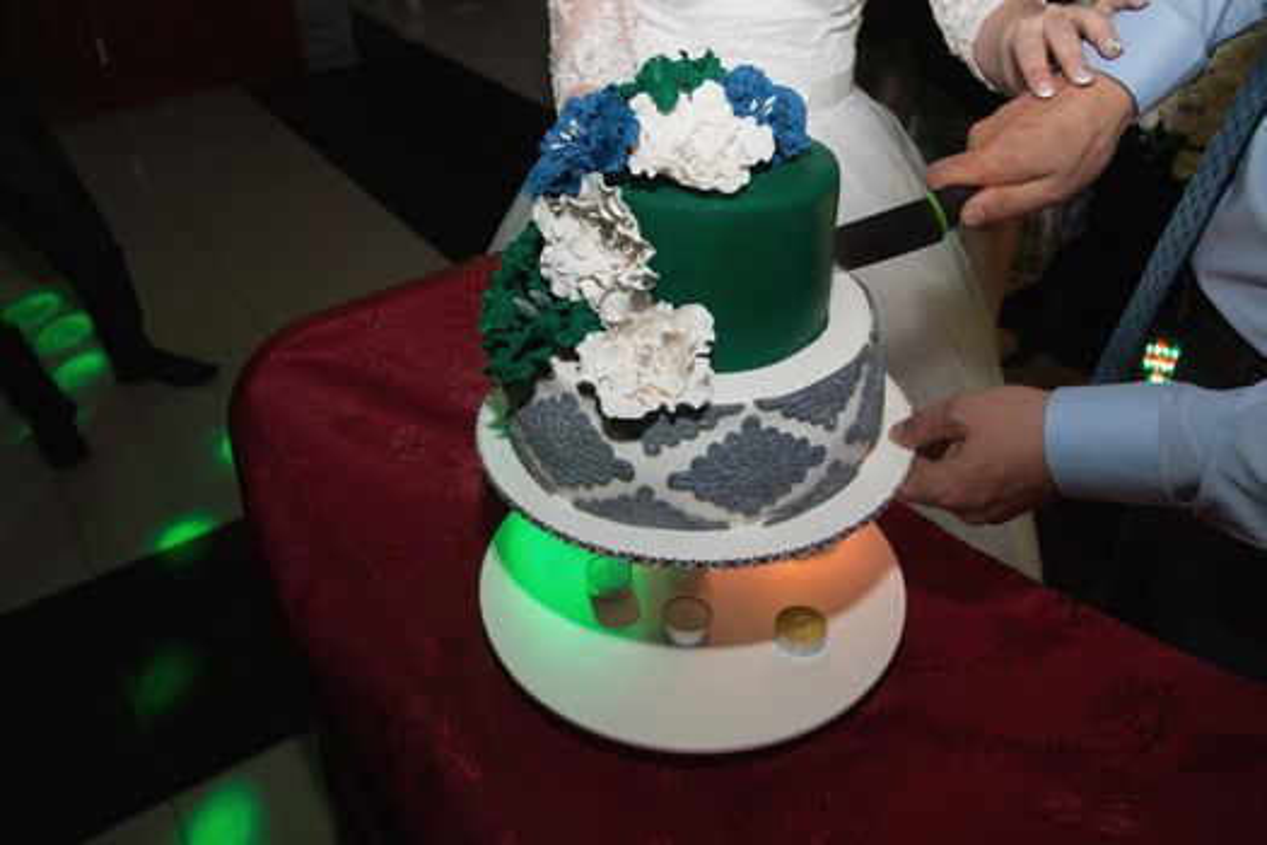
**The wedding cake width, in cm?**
28.2 cm

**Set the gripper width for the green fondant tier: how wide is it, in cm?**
17.4 cm

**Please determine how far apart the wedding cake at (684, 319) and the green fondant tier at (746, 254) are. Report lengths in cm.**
6.6 cm

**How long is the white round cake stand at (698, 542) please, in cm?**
29.4 cm

